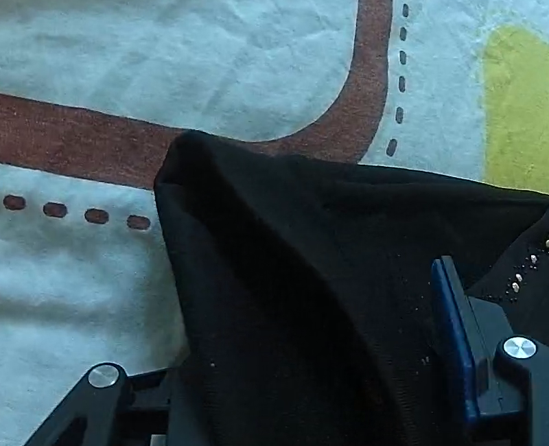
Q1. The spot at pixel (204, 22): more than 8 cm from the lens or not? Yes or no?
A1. yes

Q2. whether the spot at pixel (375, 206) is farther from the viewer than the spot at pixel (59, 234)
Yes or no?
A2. yes

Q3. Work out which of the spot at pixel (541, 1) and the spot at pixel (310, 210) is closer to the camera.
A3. the spot at pixel (310, 210)

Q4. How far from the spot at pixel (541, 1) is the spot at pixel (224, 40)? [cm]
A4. 23.2 cm

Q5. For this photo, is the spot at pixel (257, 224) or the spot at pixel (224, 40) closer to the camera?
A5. the spot at pixel (257, 224)

